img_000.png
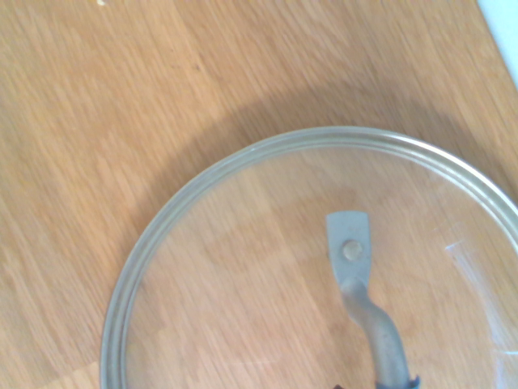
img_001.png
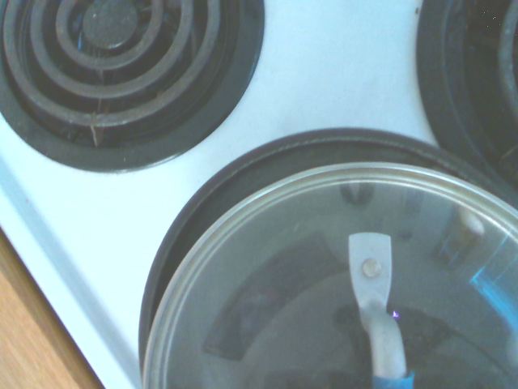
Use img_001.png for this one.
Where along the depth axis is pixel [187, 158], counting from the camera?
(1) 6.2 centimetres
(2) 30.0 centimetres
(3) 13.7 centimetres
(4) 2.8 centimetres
(2)
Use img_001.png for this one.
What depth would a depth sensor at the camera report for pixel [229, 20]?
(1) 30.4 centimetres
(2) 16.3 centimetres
(1)
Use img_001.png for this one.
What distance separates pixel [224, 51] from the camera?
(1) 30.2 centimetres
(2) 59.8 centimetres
(1)
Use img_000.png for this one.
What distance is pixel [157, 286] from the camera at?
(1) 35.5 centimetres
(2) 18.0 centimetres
(2)
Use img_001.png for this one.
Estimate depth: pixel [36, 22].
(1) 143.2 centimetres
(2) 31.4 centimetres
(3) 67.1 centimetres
(2)
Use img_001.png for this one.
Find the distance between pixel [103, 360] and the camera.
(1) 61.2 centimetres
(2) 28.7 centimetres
(2)
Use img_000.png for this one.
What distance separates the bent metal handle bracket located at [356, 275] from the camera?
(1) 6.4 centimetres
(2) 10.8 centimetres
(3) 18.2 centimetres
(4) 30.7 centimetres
(3)
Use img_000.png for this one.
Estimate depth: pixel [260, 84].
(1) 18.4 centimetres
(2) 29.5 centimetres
(1)
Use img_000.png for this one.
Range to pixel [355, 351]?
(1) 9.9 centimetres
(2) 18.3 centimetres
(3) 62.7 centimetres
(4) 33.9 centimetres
(2)
